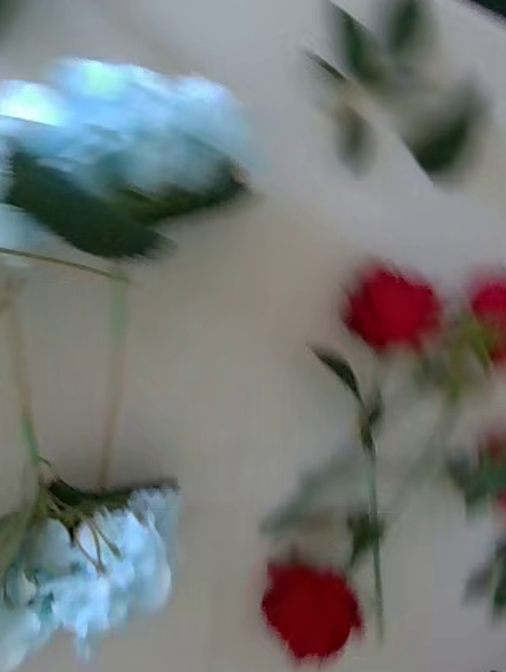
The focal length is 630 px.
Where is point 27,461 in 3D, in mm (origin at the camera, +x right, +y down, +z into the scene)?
(-146, 81, 389)

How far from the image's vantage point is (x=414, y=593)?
0.654m

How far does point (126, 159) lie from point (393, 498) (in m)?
0.440

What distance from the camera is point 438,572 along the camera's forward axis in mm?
672

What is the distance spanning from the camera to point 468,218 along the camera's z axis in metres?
0.612

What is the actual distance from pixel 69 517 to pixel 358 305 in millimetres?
274

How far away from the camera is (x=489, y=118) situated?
0.609 meters

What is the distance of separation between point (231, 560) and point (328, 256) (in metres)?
0.260

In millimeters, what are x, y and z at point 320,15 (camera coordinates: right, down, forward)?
(48, -234, 478)

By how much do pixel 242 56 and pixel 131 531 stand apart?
326 millimetres

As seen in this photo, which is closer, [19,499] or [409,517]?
[19,499]

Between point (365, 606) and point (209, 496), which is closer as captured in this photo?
point (209, 496)

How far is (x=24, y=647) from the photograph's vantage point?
327 mm

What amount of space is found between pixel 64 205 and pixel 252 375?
24.7cm

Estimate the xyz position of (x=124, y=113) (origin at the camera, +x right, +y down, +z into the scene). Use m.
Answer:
(-0.061, -0.105, 0.300)

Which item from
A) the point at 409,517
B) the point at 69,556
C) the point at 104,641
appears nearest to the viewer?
the point at 69,556

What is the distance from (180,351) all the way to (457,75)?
1.160 ft

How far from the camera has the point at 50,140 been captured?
28.5 cm

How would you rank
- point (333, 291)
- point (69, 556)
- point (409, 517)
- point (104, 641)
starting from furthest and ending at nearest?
point (409, 517) → point (333, 291) → point (104, 641) → point (69, 556)

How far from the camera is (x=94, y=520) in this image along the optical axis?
0.354 metres

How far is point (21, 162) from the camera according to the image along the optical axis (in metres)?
0.270

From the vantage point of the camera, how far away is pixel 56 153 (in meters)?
0.287

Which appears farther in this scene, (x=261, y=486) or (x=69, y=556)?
(x=261, y=486)
